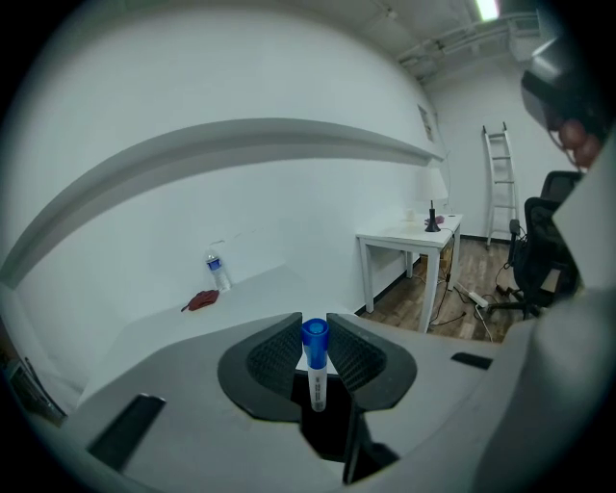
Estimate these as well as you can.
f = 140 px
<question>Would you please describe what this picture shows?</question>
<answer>A gripper holds a blue-capped marker over a white surface in a white-walled room, with a water bottle and a dark red item nearby and a table, a lamp, a ladder and an office chair in the background.</answer>
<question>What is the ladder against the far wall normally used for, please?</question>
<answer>Climbing to reach high places.</answer>
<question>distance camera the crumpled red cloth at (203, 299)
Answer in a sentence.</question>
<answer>From the viewpoint of this photo, the crumpled red cloth at (203, 299) is 49.4 cm away.</answer>
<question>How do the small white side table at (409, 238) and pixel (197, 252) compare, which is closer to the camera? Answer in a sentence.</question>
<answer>Of the small white side table at (409, 238) and pixel (197, 252), the shallower in depth is pixel (197, 252).</answer>
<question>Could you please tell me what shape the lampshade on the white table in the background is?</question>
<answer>The lampshade is roughly cone-shaped, narrower at the top than at the bottom.</answer>
